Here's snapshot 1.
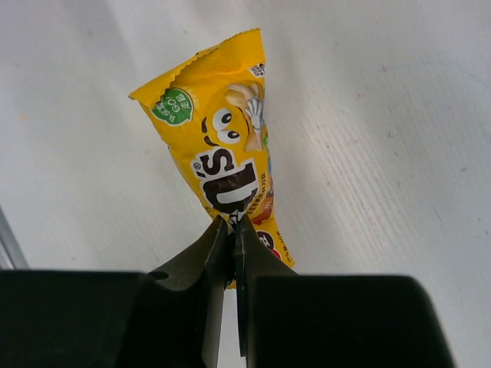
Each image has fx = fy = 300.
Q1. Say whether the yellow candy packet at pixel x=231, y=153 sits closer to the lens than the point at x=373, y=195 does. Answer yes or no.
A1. yes

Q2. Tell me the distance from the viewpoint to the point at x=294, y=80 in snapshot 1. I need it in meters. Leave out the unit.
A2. 0.193

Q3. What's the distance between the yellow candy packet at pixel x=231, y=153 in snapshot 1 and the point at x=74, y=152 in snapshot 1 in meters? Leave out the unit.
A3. 0.161

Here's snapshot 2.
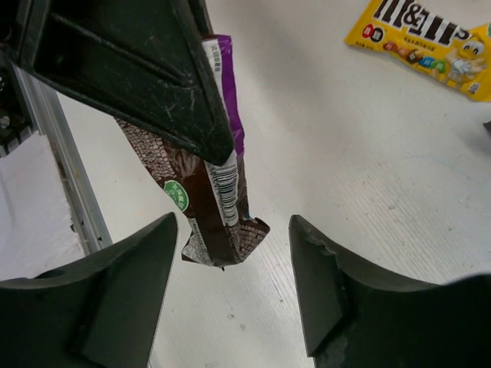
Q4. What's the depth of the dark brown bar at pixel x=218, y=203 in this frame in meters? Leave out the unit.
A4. 0.138

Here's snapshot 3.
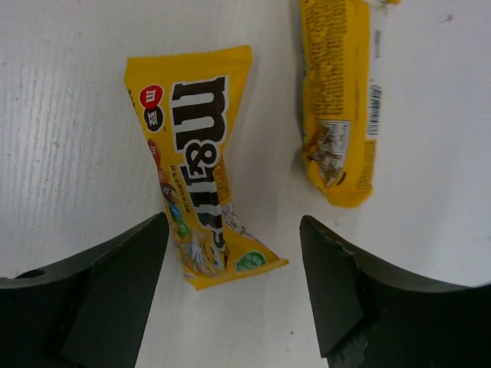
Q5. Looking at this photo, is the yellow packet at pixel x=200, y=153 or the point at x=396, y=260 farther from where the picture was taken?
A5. point at x=396, y=260

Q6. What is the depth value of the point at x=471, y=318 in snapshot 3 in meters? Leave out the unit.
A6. 0.042

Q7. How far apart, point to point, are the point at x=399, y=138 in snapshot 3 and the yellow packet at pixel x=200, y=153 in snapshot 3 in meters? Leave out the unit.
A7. 0.142

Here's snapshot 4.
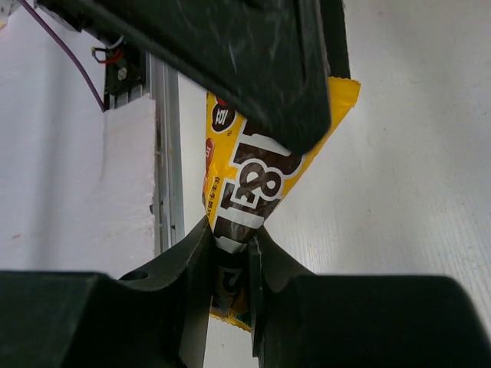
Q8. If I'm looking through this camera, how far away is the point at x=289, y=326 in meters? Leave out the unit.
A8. 0.044

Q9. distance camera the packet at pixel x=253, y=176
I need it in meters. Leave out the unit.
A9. 0.106

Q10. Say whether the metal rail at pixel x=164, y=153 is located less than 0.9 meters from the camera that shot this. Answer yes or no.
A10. yes

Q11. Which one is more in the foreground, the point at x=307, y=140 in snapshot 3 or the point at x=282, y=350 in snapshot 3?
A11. point at x=307, y=140 in snapshot 3

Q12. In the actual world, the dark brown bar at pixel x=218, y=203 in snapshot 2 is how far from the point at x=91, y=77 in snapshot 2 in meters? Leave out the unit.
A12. 0.071

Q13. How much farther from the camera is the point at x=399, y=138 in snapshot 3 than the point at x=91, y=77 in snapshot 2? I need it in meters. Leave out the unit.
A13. 0.090

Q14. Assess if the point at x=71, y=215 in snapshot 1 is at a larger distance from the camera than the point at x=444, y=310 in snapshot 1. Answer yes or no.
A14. yes

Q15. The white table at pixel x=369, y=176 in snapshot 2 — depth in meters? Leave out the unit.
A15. 0.272

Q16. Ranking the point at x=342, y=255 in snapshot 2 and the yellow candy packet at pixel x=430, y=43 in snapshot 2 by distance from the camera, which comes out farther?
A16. yellow candy packet at pixel x=430, y=43 in snapshot 2

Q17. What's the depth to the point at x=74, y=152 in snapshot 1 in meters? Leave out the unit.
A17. 0.224

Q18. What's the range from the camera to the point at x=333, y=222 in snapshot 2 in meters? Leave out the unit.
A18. 0.277

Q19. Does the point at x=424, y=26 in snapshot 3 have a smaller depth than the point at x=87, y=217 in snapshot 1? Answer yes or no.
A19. yes

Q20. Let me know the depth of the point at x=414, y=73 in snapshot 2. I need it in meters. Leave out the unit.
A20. 0.270

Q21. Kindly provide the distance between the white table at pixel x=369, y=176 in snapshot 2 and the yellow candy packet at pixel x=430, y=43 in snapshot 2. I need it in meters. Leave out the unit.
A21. 0.119

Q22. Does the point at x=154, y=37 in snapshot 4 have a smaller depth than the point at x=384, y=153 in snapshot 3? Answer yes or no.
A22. yes

